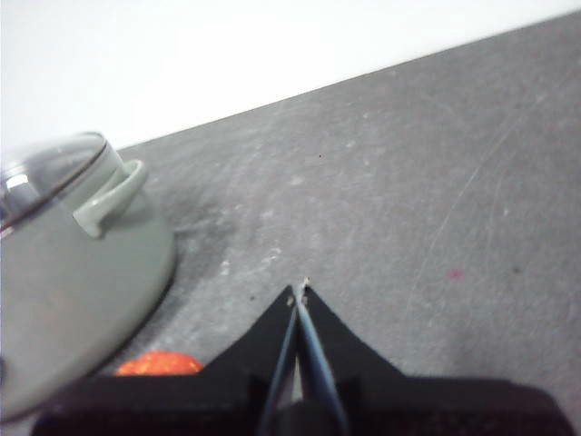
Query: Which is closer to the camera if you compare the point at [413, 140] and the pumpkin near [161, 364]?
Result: the pumpkin near [161, 364]
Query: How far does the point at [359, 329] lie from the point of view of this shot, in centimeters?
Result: roughly 27.1 cm
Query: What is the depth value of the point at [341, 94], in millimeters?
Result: roughly 669 mm
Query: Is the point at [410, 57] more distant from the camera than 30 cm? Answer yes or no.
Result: yes
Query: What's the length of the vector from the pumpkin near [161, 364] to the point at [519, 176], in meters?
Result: roughly 0.304 m
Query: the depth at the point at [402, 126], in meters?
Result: roughly 0.493 m
